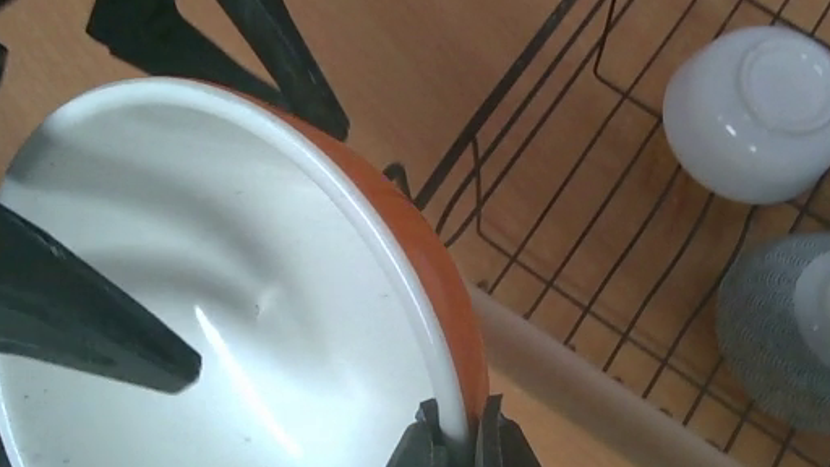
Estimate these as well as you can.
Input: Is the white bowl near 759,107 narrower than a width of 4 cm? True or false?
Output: False.
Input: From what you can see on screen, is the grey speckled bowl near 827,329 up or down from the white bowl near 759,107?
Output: Down.
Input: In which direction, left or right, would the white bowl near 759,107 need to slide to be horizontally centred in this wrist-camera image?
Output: Left.
